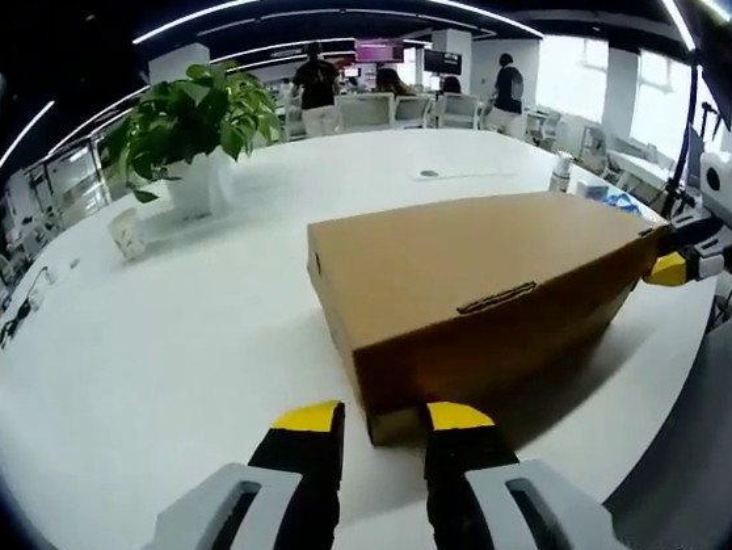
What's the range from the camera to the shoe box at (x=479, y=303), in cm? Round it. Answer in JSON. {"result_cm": 10}
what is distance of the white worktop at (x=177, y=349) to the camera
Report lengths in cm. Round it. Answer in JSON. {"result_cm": 23}
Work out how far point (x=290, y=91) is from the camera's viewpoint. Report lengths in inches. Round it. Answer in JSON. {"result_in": 92}
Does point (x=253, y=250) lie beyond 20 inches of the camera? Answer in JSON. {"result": false}
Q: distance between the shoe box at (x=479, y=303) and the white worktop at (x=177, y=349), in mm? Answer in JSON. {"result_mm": 283}
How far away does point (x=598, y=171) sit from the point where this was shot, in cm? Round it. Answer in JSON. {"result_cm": 323}
